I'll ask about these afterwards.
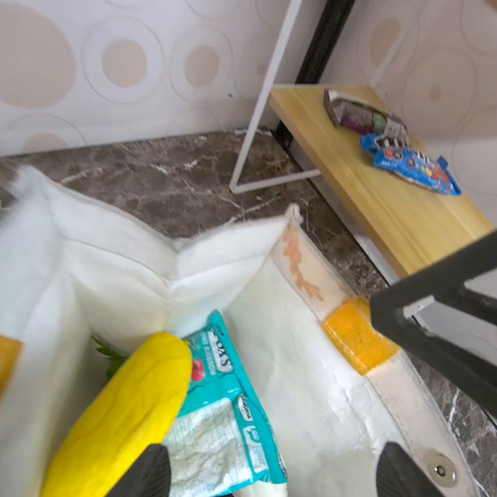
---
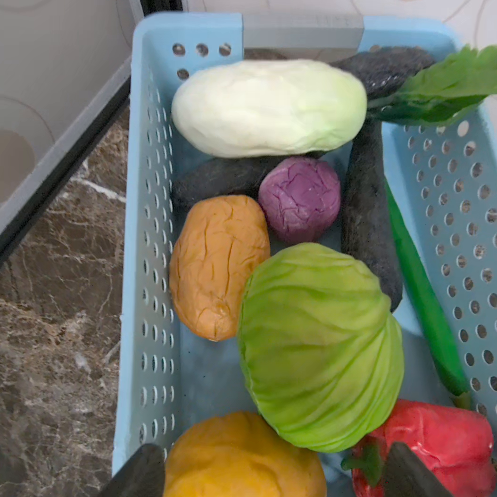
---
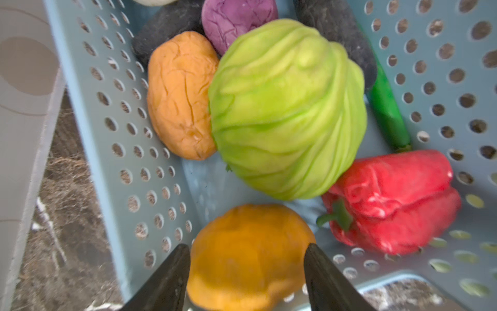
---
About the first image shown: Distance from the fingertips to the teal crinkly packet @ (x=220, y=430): 14.4 centimetres.
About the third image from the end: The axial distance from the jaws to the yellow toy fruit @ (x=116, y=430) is 7.2 centimetres.
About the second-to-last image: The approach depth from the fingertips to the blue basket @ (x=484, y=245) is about 11.7 centimetres.
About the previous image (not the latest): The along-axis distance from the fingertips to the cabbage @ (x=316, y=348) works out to 4.6 centimetres.
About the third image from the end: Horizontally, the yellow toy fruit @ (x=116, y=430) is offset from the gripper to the left.
